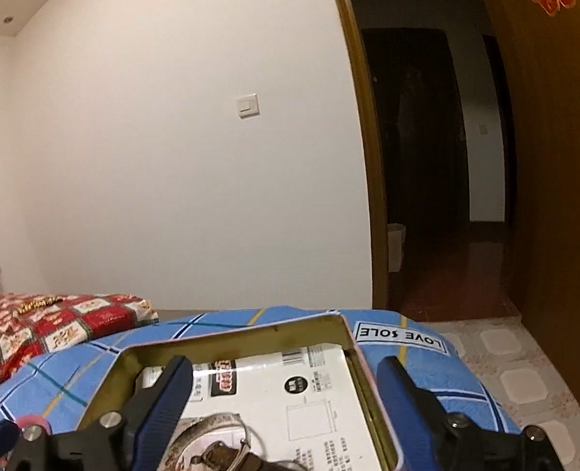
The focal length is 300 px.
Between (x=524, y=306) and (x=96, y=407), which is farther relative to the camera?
(x=524, y=306)

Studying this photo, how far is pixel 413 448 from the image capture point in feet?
0.215

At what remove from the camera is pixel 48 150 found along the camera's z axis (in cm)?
139.2

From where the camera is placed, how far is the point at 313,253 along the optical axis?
1289 millimetres

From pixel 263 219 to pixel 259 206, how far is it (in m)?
0.062

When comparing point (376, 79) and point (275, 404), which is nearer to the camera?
point (275, 404)

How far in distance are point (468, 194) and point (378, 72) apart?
1.414m

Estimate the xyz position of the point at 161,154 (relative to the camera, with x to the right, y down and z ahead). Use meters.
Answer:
(-0.601, -0.402, 1.288)

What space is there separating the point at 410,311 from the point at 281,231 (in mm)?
796

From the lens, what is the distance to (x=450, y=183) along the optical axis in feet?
8.227

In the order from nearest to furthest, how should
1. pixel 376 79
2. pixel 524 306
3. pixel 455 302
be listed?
pixel 524 306 < pixel 455 302 < pixel 376 79

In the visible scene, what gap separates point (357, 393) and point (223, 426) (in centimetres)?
10.2

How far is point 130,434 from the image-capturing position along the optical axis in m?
0.059

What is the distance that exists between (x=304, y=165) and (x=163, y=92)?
0.759 metres

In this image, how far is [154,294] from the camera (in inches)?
59.85

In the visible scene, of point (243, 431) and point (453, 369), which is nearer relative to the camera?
point (243, 431)

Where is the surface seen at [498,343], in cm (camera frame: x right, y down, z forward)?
(94.3, 43.6, 102.5)

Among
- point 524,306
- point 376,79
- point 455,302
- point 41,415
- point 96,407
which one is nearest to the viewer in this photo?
point 96,407

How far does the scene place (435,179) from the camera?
2526mm

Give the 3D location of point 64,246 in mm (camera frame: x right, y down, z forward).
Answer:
(-1497, 10, 1567)

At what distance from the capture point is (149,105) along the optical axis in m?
1.230

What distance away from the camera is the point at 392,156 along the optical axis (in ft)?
8.376

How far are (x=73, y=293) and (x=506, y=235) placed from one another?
3846 millimetres
